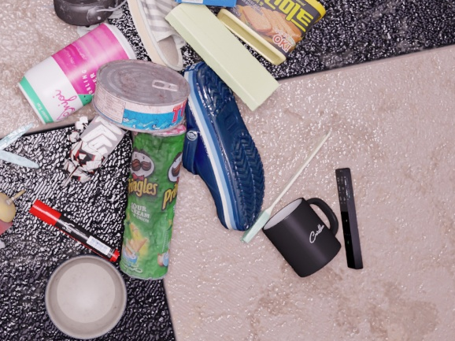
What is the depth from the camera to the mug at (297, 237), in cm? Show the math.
Edges: (284, 206), (329, 262)
Physical span across the view ≈ 10.6 cm
Apparent span = √((329 − 284)² + (262 − 206)²) = 72 px
Focal length ≈ 720 px
Distance = focal length × physical span ÷ apparent span = 720 × 10.6 ÷ 72 = 106.0 cm
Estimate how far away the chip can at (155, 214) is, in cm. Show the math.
Edges: (159, 135), (144, 280)
Physical span across the view ≈ 20.5 cm
Apparent span = √((159 − 144)² + (280 − 135)²) = 146 px
Distance = focal length × physical span ÷ apparent span = 720 × 20.5 ÷ 146 = 101.1 cm
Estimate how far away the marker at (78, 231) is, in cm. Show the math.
Edges: (32, 204), (118, 257)
Physical span across the view ≈ 14.9 cm
Apparent span = √((118 − 32)² + (257 − 204)²) = 101 px
Distance = focal length × physical span ÷ apparent span = 720 × 14.9 ÷ 101 = 106.2 cm
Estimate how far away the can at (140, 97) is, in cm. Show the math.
Edges: (93, 96), (188, 96)
Physical span across the view ≈ 13.1 cm
Apparent span = 188 − 93 = 95 px
Distance = focal length × physical span ÷ apparent span = 720 × 13.1 ÷ 95 = 99.3 cm
